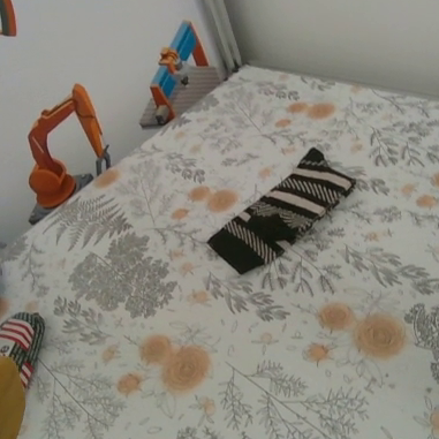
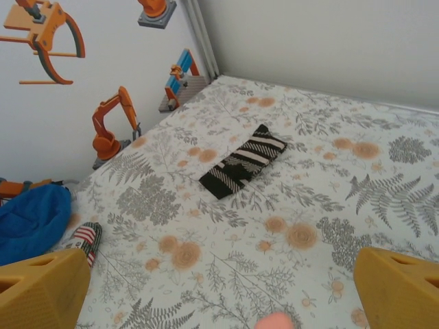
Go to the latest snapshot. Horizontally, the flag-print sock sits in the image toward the left.
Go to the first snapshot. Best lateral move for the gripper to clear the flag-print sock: right.
